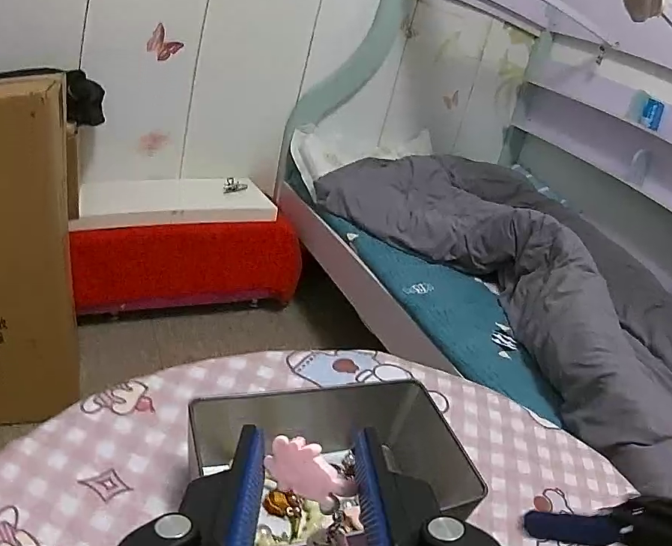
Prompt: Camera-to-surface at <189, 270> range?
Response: 1.40 m

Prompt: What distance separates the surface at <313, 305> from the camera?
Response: 1.76 m

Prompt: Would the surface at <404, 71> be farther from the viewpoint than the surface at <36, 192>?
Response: yes

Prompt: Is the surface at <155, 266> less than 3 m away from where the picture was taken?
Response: yes

